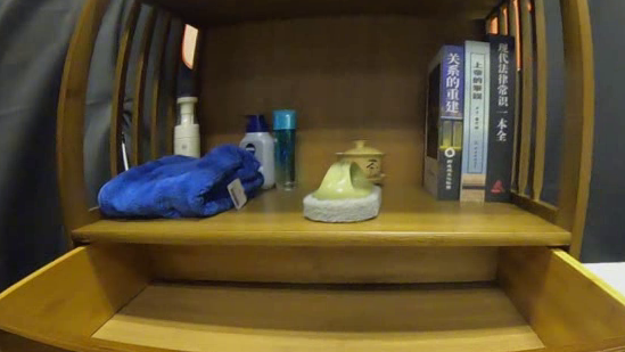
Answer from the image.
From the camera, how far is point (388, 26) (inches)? Approx. 26.1 inches.
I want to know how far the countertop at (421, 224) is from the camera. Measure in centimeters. Approx. 34.9 centimeters.
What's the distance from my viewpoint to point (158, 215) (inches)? Approx. 16.7 inches.
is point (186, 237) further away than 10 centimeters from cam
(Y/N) Y.
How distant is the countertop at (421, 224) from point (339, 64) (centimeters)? Approx. 45.4 centimeters.
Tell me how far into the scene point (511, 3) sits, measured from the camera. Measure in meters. Approx. 0.463 meters.
